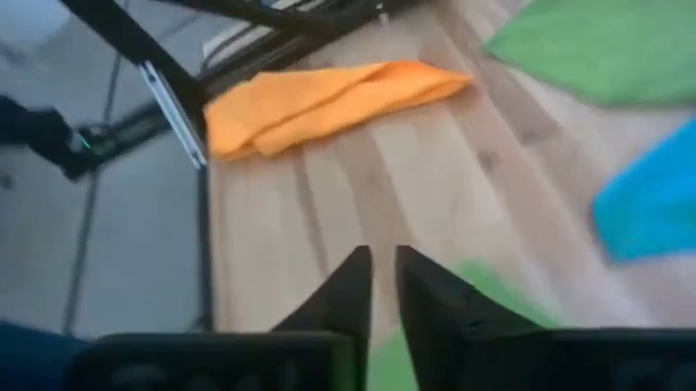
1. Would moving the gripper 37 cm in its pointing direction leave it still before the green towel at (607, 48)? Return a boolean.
False
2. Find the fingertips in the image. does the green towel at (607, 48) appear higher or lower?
Higher
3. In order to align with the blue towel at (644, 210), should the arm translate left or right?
Right
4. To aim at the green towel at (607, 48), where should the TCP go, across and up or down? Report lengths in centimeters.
24.6 cm to the right, 7.2 cm up
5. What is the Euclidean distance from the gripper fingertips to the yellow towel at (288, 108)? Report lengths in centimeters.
Roughly 38.0 cm
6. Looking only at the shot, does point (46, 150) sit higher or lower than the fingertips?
Higher
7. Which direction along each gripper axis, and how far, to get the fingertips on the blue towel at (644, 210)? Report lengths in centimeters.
22.1 cm to the right, 5.1 cm down, 15.9 cm forward
